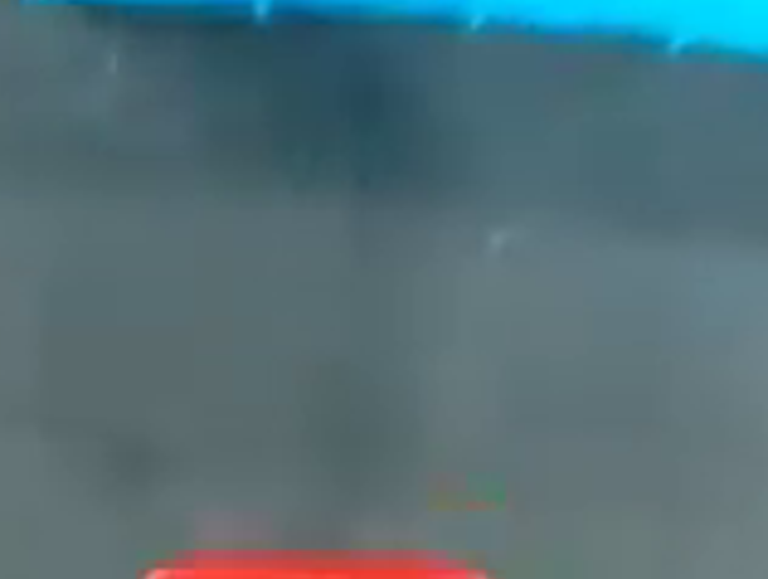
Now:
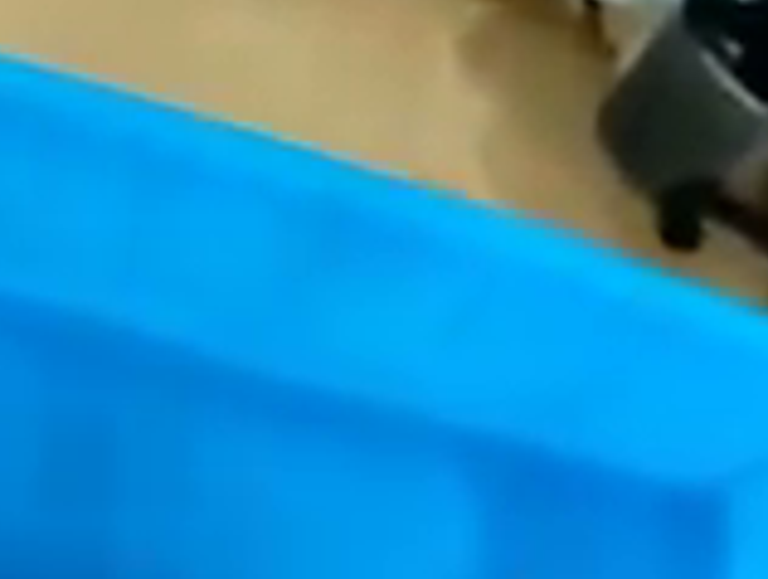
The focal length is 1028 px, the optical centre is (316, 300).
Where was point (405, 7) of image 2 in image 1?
out of view
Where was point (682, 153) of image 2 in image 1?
out of view
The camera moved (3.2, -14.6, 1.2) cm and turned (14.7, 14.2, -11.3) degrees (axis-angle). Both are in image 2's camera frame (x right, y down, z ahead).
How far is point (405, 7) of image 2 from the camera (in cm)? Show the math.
Match in image 1: out of view, so can't triangulate
Depth ≈ 135.3 cm
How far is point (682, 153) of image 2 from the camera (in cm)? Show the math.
Match in image 1: out of view, so can't triangulate
Depth ≈ 122.6 cm
